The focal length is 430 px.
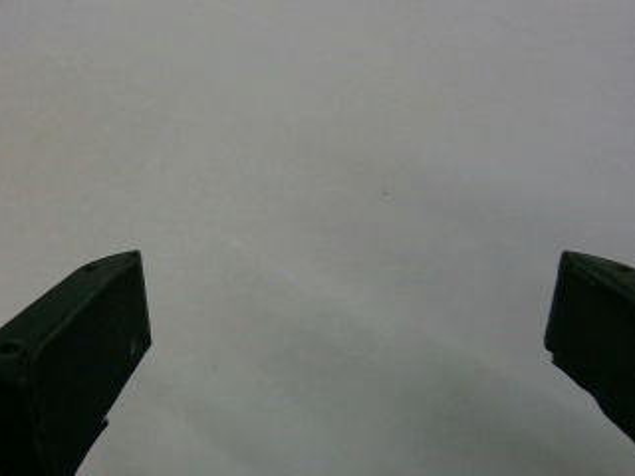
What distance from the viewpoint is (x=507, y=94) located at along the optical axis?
19.7 cm

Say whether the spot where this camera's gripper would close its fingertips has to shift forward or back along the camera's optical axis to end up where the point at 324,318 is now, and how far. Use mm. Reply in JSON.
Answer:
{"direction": "forward", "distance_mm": 25}

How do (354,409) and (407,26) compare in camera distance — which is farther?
(407,26)

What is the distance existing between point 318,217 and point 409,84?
8.8cm

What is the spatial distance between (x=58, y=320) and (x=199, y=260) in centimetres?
8.8

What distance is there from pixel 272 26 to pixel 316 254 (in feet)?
0.48

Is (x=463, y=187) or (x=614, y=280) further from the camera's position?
(x=463, y=187)

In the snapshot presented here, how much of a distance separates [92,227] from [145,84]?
8.6 centimetres

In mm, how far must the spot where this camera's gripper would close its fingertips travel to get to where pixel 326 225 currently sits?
47

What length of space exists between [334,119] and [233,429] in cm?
13.0

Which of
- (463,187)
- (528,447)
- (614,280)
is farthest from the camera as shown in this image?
(463,187)

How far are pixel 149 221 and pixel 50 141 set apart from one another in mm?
70

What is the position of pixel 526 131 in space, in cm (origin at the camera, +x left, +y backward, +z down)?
(-8.8, -18.3, -4.5)

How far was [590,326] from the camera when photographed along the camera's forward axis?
0.08m

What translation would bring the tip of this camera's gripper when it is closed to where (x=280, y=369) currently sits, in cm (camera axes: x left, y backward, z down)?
(1.7, -1.6, 3.3)

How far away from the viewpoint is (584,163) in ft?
0.56

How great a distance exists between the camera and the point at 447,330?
13.5 cm

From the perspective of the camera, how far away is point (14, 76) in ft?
0.70

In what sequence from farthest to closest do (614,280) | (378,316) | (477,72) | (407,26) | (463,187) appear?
(407,26)
(477,72)
(463,187)
(378,316)
(614,280)

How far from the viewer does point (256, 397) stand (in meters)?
0.12

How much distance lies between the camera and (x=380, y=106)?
194 mm

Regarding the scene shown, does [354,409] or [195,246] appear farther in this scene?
[195,246]

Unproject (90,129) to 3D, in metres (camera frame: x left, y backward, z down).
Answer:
(0.102, -0.189, -0.048)

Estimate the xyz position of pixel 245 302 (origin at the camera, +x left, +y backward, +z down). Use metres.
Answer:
(0.024, -0.141, 0.021)

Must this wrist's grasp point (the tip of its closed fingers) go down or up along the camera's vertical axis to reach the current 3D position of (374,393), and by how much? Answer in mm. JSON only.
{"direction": "down", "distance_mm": 38}

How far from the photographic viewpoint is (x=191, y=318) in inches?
5.45

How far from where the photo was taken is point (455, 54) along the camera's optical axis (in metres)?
0.21
